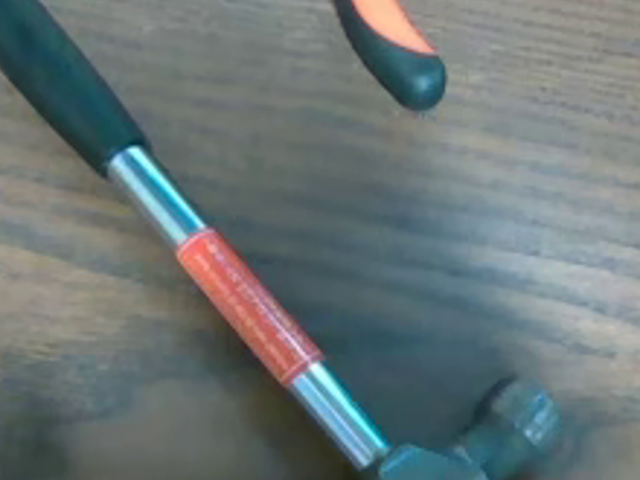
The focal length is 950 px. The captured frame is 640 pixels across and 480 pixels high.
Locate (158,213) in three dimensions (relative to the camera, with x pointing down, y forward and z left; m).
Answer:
(-0.005, 0.190, 0.033)

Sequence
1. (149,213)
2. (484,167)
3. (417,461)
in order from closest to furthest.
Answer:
1. (417,461)
2. (149,213)
3. (484,167)

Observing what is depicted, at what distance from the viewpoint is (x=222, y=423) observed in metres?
0.183

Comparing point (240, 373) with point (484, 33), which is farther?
point (484, 33)

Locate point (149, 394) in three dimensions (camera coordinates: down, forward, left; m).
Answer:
(0.030, 0.184, 0.033)

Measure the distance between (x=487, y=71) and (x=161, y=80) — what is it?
7.6cm

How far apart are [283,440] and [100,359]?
3.9 cm

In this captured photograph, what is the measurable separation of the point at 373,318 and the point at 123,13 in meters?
0.093

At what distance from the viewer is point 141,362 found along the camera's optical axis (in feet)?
0.610

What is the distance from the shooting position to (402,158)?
212mm

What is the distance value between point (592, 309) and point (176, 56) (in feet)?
0.355

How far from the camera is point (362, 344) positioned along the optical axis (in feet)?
0.633

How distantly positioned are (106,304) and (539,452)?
0.295 feet

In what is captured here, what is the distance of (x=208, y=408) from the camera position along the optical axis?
0.184 meters

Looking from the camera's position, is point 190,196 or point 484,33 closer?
point 190,196

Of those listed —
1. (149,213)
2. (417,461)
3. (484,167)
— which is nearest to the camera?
(417,461)

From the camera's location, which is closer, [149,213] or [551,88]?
[149,213]

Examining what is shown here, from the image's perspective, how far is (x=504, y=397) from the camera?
182 millimetres

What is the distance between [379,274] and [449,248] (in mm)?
17

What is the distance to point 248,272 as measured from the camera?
18.7 cm

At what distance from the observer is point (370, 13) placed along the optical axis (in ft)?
0.708

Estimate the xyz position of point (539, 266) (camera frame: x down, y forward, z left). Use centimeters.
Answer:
(0.6, 20.5, -4.7)

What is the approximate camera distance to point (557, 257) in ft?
0.678
